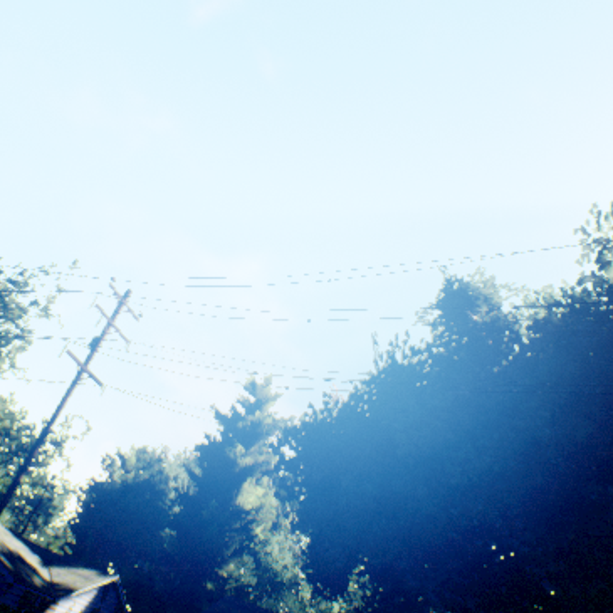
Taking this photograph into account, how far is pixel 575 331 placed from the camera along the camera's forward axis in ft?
101

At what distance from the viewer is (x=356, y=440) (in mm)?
35041

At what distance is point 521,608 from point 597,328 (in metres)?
13.5

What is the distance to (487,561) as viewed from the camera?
28350mm

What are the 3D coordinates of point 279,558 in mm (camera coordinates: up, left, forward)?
(-32079, 3727, 71052)

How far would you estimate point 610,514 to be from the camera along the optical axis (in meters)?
24.1

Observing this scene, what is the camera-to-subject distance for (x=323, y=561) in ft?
130

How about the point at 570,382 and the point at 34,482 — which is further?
the point at 34,482

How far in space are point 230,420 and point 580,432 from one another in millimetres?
28270

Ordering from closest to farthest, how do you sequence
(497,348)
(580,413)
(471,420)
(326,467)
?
(471,420) < (580,413) < (326,467) < (497,348)

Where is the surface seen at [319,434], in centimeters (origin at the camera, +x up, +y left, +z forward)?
(-815, -74, 3543)

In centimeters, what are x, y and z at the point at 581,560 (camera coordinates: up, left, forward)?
(-1099, -1192, 2513)

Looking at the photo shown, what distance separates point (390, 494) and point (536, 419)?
31.5 ft

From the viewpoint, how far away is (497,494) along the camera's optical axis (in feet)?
103

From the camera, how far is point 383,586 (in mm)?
33539

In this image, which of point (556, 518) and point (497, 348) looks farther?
point (497, 348)

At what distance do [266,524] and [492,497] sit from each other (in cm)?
4738

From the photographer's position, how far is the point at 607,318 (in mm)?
29709

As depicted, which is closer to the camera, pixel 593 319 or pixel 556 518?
pixel 556 518

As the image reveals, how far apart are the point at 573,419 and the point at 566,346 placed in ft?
18.6

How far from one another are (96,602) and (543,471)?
26.5 m

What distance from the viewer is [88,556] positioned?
2529 inches

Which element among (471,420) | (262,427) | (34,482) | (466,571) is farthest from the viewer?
(34,482)
